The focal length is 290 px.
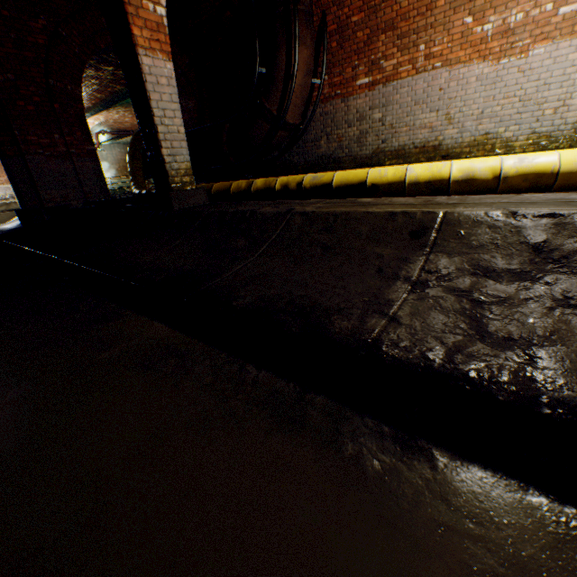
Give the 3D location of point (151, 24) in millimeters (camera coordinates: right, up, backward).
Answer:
(-1660, 3205, -3506)

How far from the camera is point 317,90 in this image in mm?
7230

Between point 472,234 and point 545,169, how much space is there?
2268 mm

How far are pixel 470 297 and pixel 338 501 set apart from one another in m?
1.09

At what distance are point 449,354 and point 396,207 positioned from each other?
1473 mm

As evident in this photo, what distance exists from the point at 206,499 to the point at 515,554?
0.76 meters

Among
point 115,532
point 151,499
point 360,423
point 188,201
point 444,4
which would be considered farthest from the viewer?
point 444,4

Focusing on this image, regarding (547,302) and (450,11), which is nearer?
(547,302)

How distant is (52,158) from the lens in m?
6.69

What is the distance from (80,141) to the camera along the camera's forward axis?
696 centimetres

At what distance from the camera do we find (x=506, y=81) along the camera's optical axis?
5164 mm

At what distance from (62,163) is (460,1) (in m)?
8.81

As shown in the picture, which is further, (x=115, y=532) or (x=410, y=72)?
(x=410, y=72)

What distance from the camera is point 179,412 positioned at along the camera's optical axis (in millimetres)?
1133

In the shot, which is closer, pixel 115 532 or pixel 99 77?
pixel 115 532

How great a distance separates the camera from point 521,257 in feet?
4.88

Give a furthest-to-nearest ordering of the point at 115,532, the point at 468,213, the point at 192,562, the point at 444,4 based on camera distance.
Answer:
1. the point at 444,4
2. the point at 468,213
3. the point at 115,532
4. the point at 192,562

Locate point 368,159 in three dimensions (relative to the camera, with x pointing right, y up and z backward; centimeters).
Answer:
(197, 319, -711)

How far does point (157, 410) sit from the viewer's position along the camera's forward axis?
1154mm

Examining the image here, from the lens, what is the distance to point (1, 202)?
49.5 ft

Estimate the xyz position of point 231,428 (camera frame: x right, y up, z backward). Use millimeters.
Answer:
(-206, -503, -1036)

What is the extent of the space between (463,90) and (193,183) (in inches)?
214

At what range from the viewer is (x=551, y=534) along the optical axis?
0.67 metres
